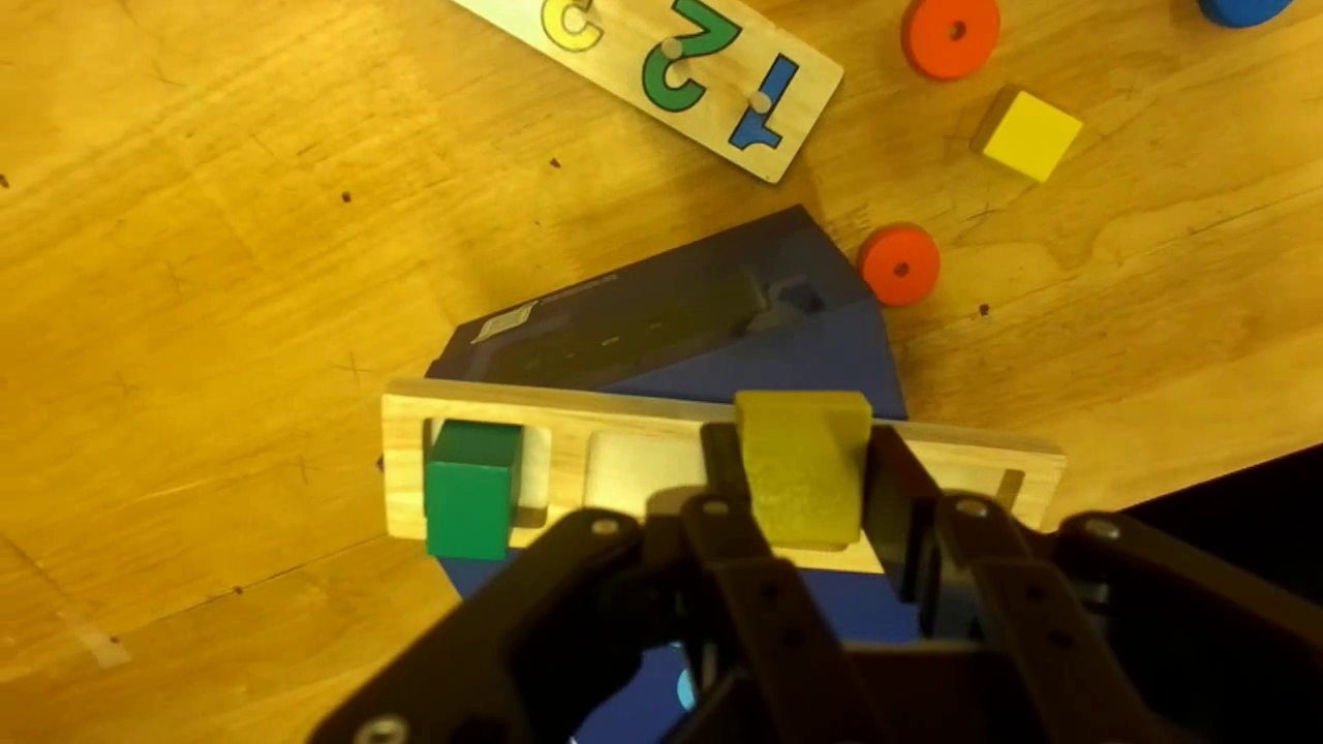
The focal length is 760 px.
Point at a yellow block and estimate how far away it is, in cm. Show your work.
Position in the image: (806, 430)
Edge pixels: (803, 392), (803, 546)
Apparent size = 546 − 392 = 154 px
Actual size ≈ 3.4 cm
Distance = focal length × actual size / apparent size = 760 × 3.4 / 154 = 16.8 cm
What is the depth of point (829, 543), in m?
0.166
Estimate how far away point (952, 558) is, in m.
0.113
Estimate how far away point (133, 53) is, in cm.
30.2
